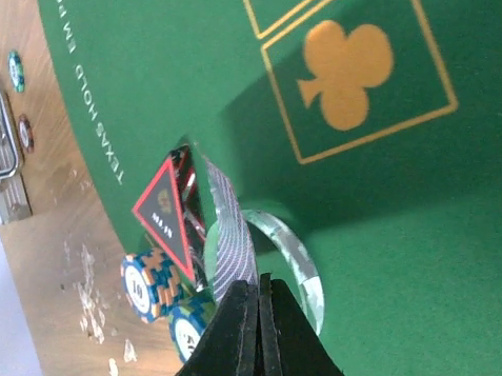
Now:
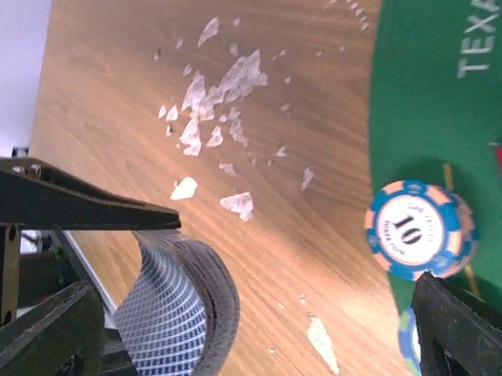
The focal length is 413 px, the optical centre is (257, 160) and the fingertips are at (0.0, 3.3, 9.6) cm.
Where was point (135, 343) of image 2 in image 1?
out of view
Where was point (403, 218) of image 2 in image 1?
[132, 284]
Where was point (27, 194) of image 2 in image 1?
out of view
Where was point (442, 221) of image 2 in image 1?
[137, 269]
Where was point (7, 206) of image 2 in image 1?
out of view
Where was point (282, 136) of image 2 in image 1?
[113, 284]
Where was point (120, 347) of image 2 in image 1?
out of view
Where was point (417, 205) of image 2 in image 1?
[130, 271]
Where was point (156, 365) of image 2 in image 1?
out of view
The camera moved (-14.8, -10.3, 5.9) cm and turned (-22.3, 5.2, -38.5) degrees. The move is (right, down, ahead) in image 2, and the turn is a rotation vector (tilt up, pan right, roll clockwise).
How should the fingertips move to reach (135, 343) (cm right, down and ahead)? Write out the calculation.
Same point in image 1: out of view, so can't triangulate
Estimated depth ≈ 16.3 cm
Right of the camera = (x - centre x) × depth / focal length = (135 - 257) × 16.3 / 413 = -4.8 cm
Down from the camera = (y - centre y) × depth / focal length = (343 - 160) × 16.3 / 413 = 7.2 cm
Offset = (right, down, depth) - fingertips = (-4.8, 7.2, 16.3) - (0.0, 3.3, 9.6) = (-4.8, 3.9, 6.7) cm
Is that point where the fingertips would close? no
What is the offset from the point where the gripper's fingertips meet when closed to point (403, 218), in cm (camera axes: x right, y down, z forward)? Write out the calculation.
Same point in image 1: (132, 284)
Lens distortion: small
With the camera's turn undone = (132, 284) rotated by (22.3, -5.2, 38.5) degrees = (93, 12)
Parallax in x = 93 - 403 = -310 px
Pixels from centre = 93 - 257 = -164 px
Depth = (focal length × move right - pixels from centre × move ahead) / parallax = (413 × (-14.8) - (-164) × 5.9) / (-310) = (-6112.4 - (-967.6)) / (-310) = -5144.8 / (-310) = 16.6 cm
Right of the camera = (x - centre x) × depth / focal length = (403 - 257) × 16.6 / 413 = 5.9 cm
Down from the camera = (y - centre y) × depth / focal length = (218 - 160) × 16.6 / 413 = 2.3 cm
Offset = (right, down, depth) - fingertips = (5.9, 2.3, 16.6) - (0.0, 3.3, 9.6) = (5.9, -1.0, 7.0) cm
Is that point where the fingertips would close? no
